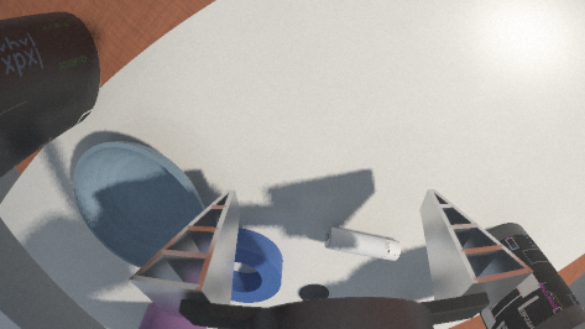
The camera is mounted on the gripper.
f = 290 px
Question: State whether the coin appears left or right of the gripper.
Answer: Left

Question: What's the horizontal offset of the can from the tool tip in this view (metres)?
Answer: Left 0.129 m

Question: Which is nearer the gripper: the battery, or the bowl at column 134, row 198?
Answer: The battery

